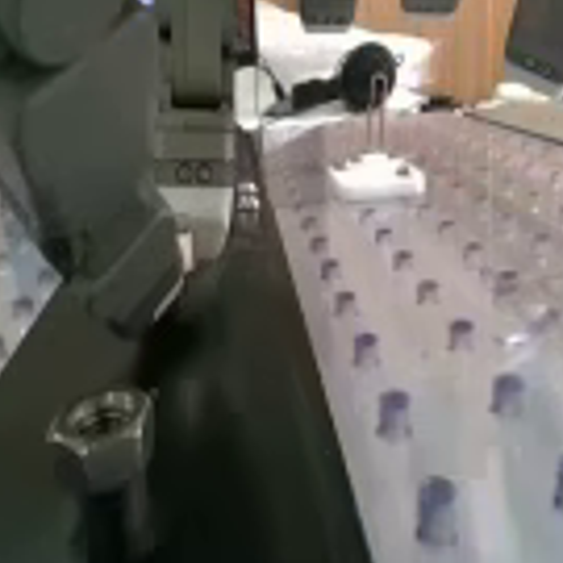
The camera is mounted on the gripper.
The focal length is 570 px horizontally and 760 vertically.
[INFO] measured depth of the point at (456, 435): 11cm.
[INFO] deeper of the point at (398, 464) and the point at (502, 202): The point at (502, 202).
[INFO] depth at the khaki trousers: No khaki trousers in view.
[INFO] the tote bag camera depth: Tote bag not found.
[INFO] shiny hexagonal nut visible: True.
